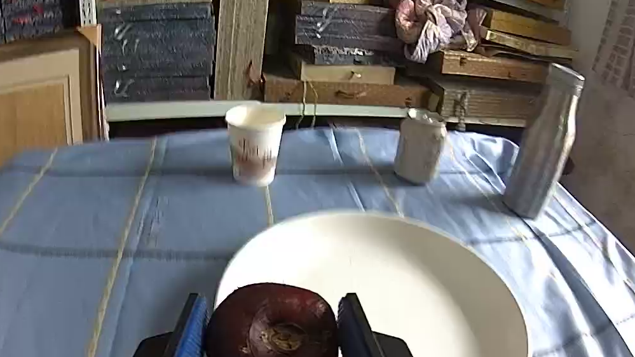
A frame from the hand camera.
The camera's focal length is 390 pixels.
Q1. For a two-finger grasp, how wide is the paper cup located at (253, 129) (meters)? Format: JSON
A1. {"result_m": 0.059}

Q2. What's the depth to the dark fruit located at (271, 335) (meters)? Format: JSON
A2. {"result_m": 0.109}

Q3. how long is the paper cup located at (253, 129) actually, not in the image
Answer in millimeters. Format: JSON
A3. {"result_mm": 105}

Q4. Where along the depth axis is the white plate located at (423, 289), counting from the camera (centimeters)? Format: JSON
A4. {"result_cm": 34.4}

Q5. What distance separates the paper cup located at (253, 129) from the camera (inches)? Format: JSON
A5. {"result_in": 17.4}

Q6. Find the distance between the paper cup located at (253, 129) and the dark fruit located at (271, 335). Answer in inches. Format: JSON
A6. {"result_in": 14.1}

